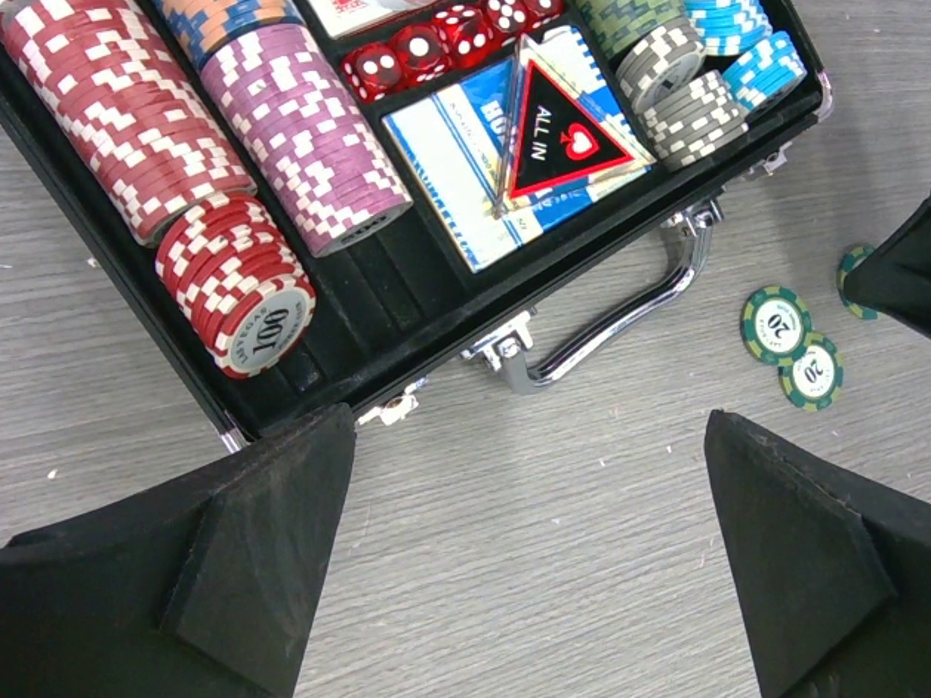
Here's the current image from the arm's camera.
How far the fingers are from the green-rimmed round poker chip @ x=776, y=324? No need to be exact.
21 cm
